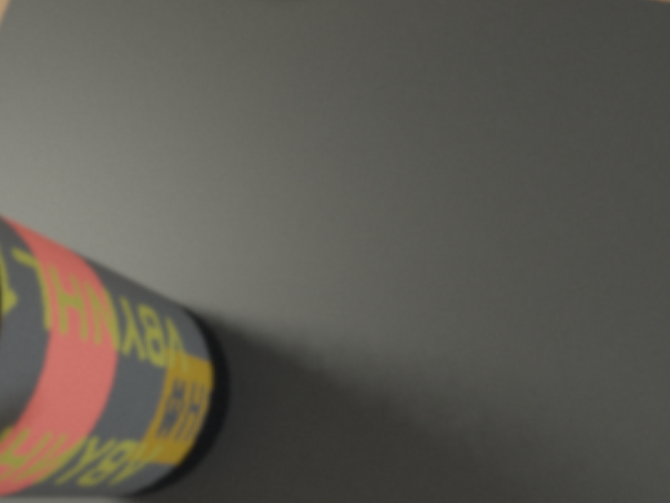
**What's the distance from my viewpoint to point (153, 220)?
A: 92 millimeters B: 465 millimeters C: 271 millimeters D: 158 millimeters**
C

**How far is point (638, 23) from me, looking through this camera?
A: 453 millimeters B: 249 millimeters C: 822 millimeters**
B

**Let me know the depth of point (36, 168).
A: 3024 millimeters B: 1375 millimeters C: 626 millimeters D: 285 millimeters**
D

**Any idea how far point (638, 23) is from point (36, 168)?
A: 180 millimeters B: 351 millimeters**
A

